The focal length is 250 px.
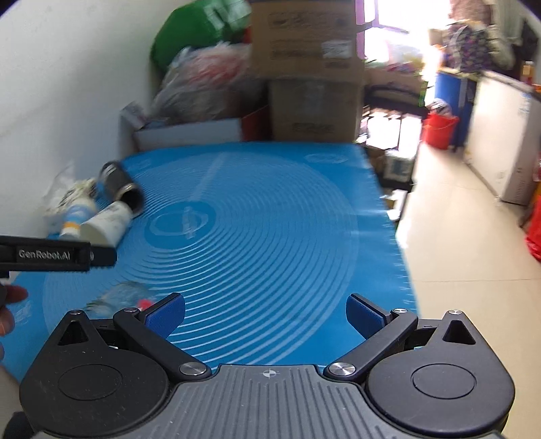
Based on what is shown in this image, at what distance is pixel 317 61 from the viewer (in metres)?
0.446

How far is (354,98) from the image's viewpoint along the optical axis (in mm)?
554

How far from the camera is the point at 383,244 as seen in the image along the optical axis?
325 millimetres

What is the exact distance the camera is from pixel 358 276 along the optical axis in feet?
0.951

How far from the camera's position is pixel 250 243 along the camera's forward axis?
0.344 metres

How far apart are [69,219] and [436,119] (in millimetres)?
2335

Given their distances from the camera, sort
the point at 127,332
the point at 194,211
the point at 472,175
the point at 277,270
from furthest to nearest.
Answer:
1. the point at 472,175
2. the point at 194,211
3. the point at 277,270
4. the point at 127,332

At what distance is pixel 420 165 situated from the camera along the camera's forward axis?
1517 mm

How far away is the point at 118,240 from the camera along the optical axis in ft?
1.142

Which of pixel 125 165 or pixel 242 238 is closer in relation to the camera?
pixel 242 238

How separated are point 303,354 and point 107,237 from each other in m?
0.306

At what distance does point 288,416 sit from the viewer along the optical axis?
42mm

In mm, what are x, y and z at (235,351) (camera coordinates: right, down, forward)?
(-34, 112, 229)

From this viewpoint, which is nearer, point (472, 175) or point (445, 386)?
point (445, 386)

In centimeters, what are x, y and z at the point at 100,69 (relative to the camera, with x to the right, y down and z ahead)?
(-48.0, -47.3, 46.9)

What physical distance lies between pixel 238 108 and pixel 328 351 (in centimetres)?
65.7

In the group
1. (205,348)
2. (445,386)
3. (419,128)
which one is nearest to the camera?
(445,386)

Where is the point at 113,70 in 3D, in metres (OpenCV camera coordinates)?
(-0.471, -0.500, 0.520)

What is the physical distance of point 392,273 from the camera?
0.287 metres

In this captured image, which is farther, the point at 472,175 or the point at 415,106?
the point at 472,175

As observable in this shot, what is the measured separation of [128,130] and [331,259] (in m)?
0.738

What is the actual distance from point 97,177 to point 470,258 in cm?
143.3

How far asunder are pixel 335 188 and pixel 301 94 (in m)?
0.321
